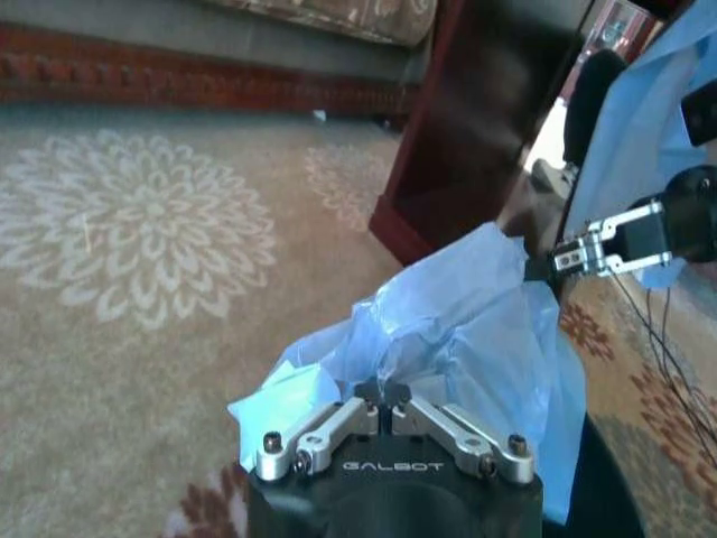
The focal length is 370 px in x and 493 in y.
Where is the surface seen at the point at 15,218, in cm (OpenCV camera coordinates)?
(-51.8, -6.1, 53.6)

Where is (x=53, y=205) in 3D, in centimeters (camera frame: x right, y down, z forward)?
(-50.0, -8.1, 57.9)

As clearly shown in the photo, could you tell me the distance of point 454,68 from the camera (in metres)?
0.812

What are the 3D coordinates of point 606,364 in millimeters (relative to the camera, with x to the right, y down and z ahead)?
(671, 192, 1007)

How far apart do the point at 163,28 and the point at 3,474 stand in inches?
23.40

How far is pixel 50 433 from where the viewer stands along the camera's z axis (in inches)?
15.25

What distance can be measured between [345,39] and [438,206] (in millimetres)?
444

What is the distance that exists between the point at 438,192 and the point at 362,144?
36.4 cm

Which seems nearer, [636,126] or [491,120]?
[636,126]

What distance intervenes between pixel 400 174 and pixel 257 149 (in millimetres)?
385

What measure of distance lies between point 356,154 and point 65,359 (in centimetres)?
91.9

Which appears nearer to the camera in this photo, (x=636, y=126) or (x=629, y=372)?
(x=636, y=126)

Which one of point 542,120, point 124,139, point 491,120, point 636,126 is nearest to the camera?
point 636,126

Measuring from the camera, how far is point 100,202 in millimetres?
625

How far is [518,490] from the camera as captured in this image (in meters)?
0.112

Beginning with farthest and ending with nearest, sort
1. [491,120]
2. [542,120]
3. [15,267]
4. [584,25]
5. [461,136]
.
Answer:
[542,120], [584,25], [491,120], [461,136], [15,267]

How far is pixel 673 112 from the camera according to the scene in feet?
1.836

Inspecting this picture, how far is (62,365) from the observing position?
1.424 ft

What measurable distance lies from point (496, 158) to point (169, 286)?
1166 mm

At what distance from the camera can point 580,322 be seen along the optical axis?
1110 millimetres

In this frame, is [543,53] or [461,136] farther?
[543,53]

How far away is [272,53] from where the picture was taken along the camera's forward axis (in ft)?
2.900

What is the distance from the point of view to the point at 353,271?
795 mm
